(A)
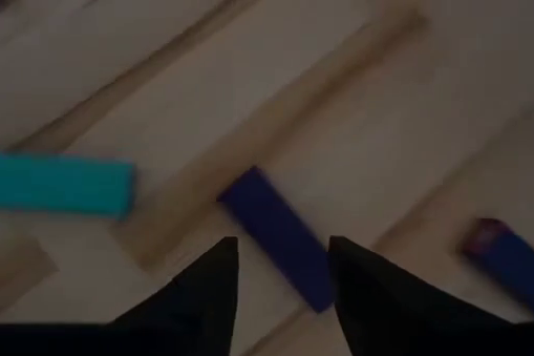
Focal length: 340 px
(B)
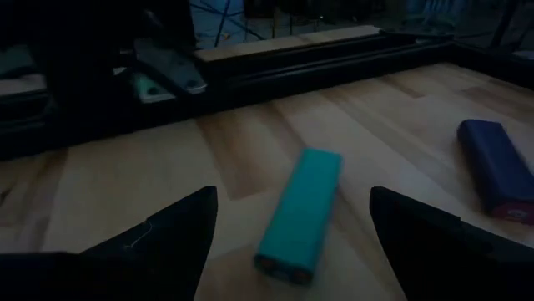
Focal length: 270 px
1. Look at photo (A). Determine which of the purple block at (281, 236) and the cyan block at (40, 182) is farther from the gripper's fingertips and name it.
the cyan block
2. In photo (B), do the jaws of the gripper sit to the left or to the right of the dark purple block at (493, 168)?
left
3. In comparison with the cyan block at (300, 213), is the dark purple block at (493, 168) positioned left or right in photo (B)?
right
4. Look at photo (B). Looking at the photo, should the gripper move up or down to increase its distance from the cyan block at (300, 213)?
up
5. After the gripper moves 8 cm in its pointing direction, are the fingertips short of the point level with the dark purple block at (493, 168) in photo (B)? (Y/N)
N
